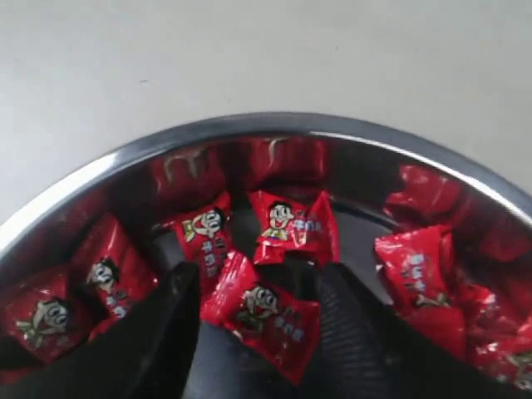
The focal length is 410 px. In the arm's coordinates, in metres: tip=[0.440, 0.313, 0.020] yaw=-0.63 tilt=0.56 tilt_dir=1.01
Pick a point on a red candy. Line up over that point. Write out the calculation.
Red candy: pixel (278, 324)
Where the gripper would land: (264, 287)
Offset right in the image ≈ 0.005 m
Offset up in the image ≈ -0.012 m
Image right, in the arm's axes = (cos(yaw), sin(yaw)) = (cos(-0.63), sin(-0.63)) = (0.808, -0.589)
Image up, in the arm's axes = (-sin(yaw), cos(yaw)) = (0.589, 0.808)
Move = offset right × image right + offset up × image up = 0.005 × (0.808, -0.589) + (-0.012) × (0.589, 0.808) = (-0.003, -0.013) m
Target = tip + move = (0.440, 0.313) + (-0.003, -0.013) = (0.437, 0.300) m
Length of the move = √((-0.003)² + (-0.013)²) = 0.013 m
Lined up to begin with (within 0.02 m)? 0.013 < 0.02, so yes
